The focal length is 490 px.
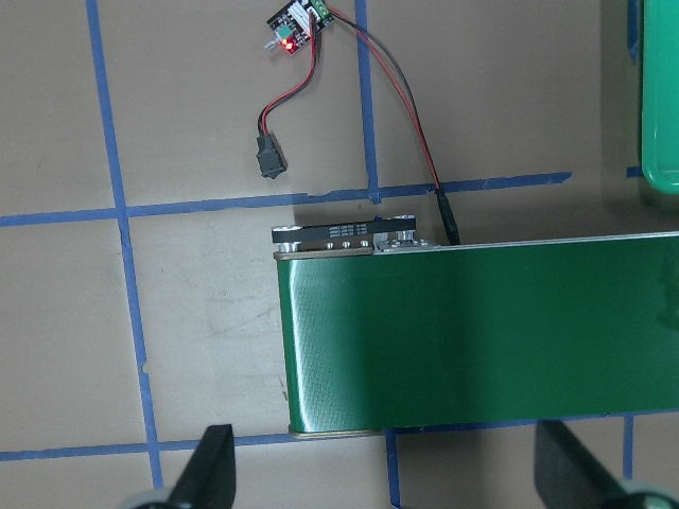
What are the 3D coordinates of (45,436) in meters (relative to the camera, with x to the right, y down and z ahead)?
(-0.302, 0.183, 0.498)

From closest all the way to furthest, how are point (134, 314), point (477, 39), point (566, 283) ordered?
point (566, 283)
point (477, 39)
point (134, 314)

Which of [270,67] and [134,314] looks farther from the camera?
[134,314]

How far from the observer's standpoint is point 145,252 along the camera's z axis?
471 millimetres

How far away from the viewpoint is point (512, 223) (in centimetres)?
46.6

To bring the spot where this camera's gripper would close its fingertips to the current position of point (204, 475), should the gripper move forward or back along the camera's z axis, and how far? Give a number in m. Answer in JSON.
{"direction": "back", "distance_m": 0.043}

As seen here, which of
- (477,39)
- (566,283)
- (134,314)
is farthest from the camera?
(134,314)

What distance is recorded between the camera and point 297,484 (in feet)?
1.655

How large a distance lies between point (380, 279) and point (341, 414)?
0.120 metres

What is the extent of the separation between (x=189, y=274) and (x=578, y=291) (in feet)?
1.142

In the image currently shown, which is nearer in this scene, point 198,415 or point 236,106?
point 236,106

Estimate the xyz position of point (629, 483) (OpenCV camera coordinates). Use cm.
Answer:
(29.4, 23.2, 50.2)

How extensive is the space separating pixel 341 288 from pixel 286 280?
4.5cm

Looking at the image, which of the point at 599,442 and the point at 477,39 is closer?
the point at 477,39

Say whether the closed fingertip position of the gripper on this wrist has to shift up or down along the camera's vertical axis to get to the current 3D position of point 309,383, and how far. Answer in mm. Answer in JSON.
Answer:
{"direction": "down", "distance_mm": 49}

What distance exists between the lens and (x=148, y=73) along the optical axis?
0.447 metres

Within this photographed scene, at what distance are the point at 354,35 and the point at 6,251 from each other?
386mm

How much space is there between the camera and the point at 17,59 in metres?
0.445

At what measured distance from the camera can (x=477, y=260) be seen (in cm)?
39.8

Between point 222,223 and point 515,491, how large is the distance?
40.1 cm

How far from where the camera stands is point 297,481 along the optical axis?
504 millimetres

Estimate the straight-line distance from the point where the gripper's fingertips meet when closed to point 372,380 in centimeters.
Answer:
25.5

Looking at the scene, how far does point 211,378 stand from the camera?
48.8 cm

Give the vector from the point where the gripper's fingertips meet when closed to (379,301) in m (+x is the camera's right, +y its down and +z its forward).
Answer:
(0.018, -0.020, 0.242)

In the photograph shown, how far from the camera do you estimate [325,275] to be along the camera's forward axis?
0.399 m

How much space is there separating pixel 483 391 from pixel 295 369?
0.520ft

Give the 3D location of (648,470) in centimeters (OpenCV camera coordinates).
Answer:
(31.3, 21.9, 50.0)
